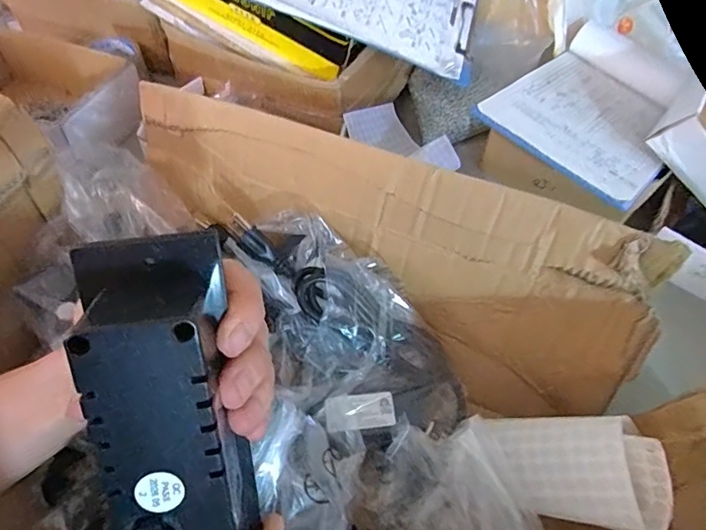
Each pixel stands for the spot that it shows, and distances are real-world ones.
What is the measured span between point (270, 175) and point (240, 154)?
0.038 m

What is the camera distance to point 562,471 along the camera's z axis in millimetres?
369

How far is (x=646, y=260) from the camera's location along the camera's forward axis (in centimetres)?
41.6

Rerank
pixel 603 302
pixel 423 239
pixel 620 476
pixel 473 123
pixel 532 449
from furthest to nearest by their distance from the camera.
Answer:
pixel 473 123 → pixel 423 239 → pixel 603 302 → pixel 532 449 → pixel 620 476

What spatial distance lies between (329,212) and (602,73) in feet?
1.645

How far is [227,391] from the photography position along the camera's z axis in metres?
0.192

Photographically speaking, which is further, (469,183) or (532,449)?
(469,183)

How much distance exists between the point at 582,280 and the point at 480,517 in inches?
8.69

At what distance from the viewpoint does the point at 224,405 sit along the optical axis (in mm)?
194

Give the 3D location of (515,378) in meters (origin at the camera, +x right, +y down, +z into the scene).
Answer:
(0.166, 0.116, 0.500)

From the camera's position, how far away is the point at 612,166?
0.588 metres

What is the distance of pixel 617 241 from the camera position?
1.374ft

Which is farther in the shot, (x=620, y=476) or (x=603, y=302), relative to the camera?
(x=603, y=302)

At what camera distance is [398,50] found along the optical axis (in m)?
0.617

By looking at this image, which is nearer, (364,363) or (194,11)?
(364,363)

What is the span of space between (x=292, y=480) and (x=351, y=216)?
26.1 centimetres

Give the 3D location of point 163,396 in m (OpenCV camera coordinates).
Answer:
(-0.066, 0.045, 0.169)

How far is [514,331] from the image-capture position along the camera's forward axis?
48.8 centimetres

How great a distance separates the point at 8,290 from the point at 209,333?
387 mm

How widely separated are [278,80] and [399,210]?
11.90 inches

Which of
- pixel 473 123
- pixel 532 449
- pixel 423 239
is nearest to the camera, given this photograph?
pixel 532 449

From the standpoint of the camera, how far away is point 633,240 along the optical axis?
0.411 m

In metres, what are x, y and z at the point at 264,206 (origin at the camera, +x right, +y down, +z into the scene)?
(-0.096, -0.064, 0.532)
